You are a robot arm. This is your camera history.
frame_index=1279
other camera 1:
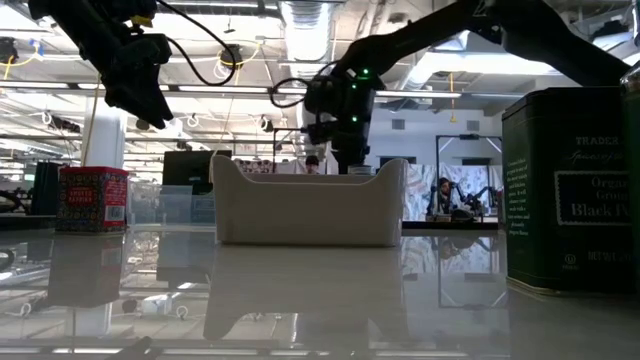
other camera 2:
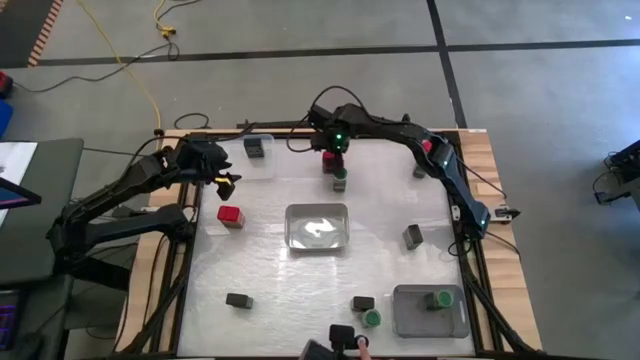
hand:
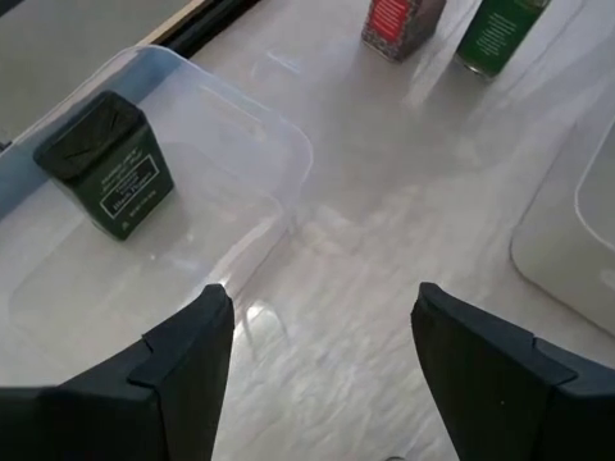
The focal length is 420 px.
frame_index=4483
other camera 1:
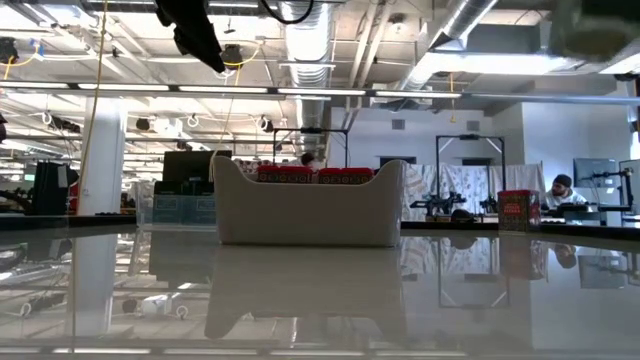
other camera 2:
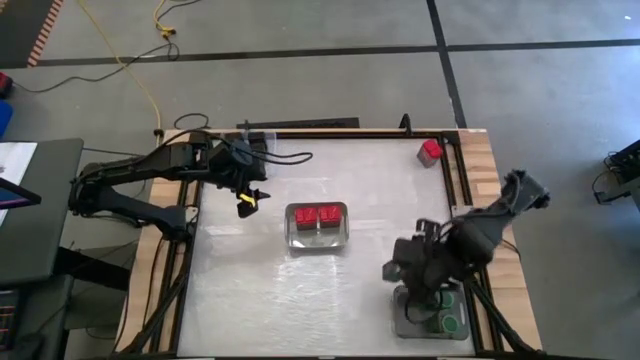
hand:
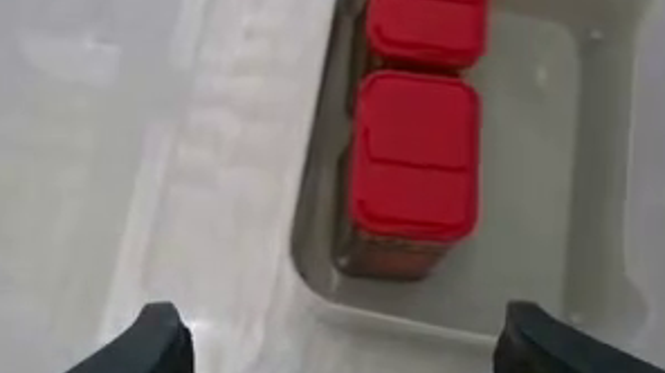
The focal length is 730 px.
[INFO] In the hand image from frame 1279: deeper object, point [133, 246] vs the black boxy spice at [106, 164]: point [133, 246]
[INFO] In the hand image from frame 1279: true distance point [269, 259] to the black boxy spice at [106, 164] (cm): 12
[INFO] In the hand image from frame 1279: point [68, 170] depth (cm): 21
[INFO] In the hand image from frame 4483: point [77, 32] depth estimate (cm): 38
